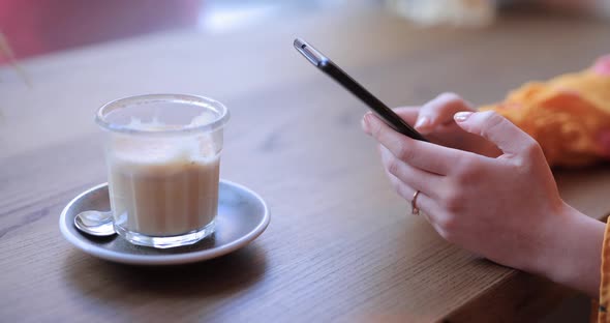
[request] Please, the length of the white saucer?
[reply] Approximately 13.9 cm
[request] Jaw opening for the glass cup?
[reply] Approximately 10.0 cm
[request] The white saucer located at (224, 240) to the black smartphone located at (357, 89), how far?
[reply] Approximately 13.7 cm
